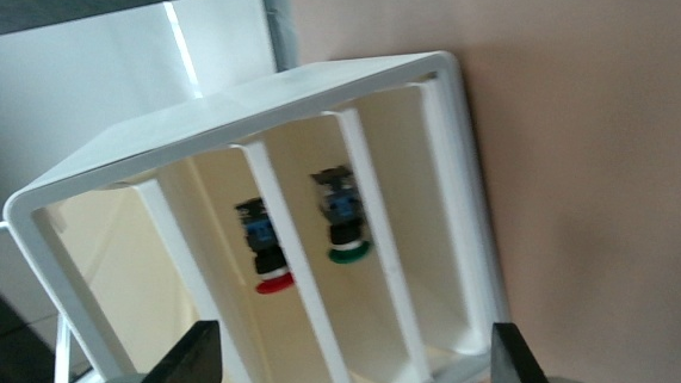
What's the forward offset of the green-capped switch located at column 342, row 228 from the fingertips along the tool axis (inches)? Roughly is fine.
9

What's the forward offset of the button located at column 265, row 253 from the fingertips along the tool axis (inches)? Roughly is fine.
8

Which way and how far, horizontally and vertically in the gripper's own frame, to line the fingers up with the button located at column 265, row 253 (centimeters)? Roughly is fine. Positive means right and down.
(-9, 2)

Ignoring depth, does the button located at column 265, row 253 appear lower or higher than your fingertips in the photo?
higher

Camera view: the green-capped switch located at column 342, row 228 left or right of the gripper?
left

